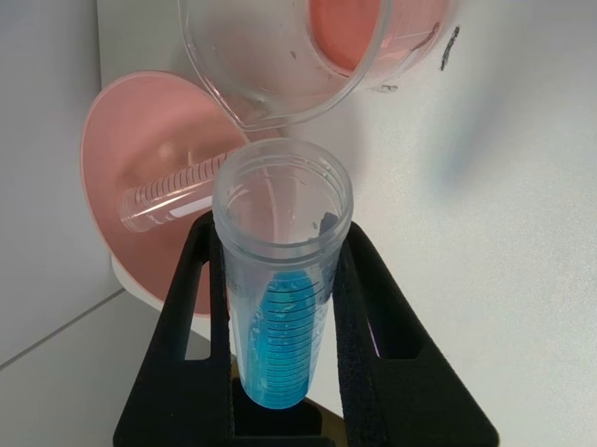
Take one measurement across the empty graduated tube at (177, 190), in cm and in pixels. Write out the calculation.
Physical span ≈ 2.9 cm
Endpoints: (171, 174), (187, 215)
Span in pixels = √((187 − 171)² + (215 − 174)²) = 44 px
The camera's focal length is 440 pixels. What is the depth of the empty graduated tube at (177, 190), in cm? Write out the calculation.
Distance from the camera = focal length × physical span ÷ span in pixels = 440 × 2.9 ÷ 44 = 29.0 cm
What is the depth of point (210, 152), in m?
0.303
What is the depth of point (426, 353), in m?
0.078
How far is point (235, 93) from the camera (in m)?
0.181
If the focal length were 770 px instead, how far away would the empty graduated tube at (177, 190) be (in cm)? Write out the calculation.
Distance from the camera = focal length × physical span ÷ span in pixels = 770 × 2.9 ÷ 44 = 50.8 cm
